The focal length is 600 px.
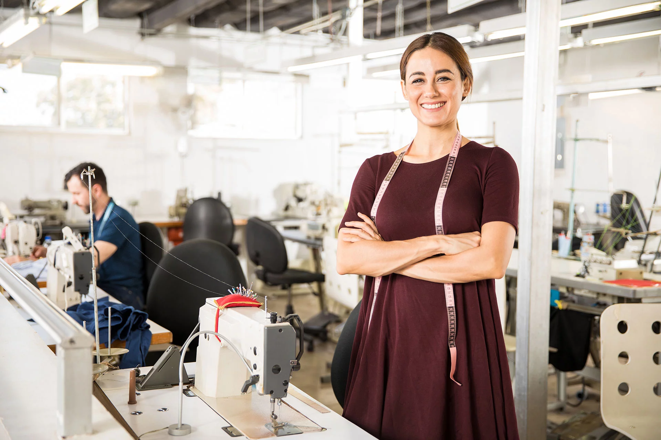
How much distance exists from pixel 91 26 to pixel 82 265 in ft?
5.73

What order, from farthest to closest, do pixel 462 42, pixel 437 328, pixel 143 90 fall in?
pixel 143 90, pixel 462 42, pixel 437 328

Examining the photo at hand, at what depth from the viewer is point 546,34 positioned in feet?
6.26

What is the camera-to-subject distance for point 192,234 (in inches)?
211

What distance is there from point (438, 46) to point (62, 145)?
17.9 feet

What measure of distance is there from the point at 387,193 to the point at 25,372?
0.93 metres

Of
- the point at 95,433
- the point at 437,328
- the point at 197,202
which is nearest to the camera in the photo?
the point at 95,433

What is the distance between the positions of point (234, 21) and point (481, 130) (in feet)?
10.2

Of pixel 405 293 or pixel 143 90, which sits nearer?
pixel 405 293

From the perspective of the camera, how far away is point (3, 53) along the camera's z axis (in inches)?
224

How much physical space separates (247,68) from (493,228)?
19.6 ft

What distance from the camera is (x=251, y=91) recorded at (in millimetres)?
7051

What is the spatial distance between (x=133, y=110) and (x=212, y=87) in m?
0.95

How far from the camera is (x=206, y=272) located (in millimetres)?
2273

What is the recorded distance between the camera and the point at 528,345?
199cm

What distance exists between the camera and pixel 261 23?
6.33m

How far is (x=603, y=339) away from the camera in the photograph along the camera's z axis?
6.73ft

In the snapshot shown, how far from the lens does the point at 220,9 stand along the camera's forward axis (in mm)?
6434

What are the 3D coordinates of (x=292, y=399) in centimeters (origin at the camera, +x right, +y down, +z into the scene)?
(-9, 44, 145)

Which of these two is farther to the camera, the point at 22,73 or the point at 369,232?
the point at 22,73

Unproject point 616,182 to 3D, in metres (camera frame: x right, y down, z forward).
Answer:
(2.75, -0.37, 5.75)

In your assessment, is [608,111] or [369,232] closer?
[369,232]

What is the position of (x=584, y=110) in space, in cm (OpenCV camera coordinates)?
(255, -110, 600)
